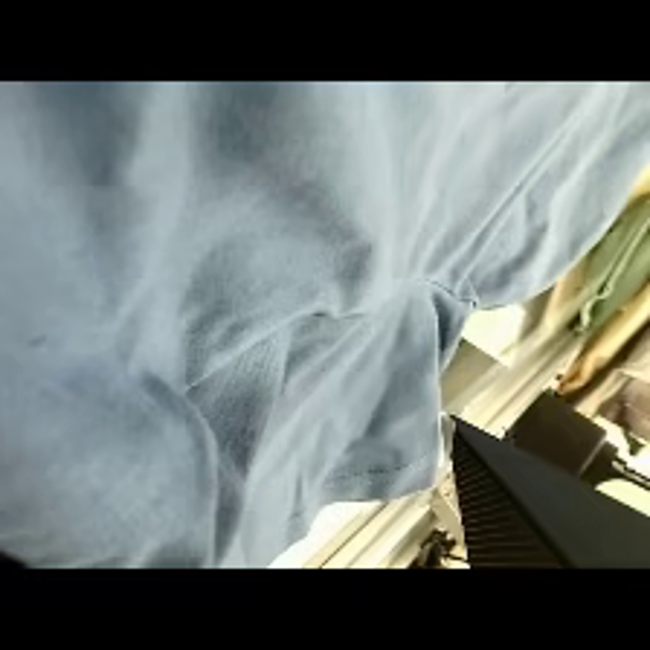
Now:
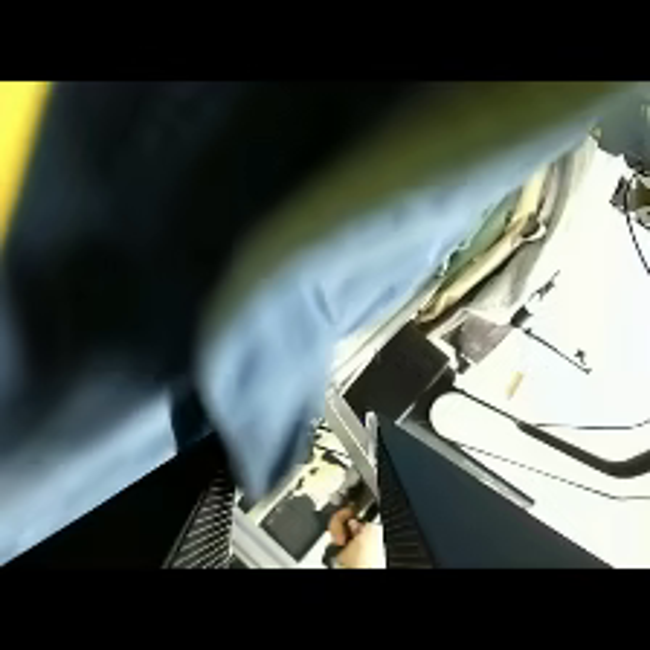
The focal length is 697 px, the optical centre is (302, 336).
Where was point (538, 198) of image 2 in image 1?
out of view
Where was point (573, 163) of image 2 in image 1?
out of view
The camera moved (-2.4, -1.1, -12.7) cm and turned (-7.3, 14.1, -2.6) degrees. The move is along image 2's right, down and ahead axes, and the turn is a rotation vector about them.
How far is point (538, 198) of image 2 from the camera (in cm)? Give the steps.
Match in image 1: out of view, so can't triangulate
Depth by eye ≈ 83.3 cm
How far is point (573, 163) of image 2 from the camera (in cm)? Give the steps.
Match in image 1: out of view, so can't triangulate
Depth by eye ≈ 81.7 cm
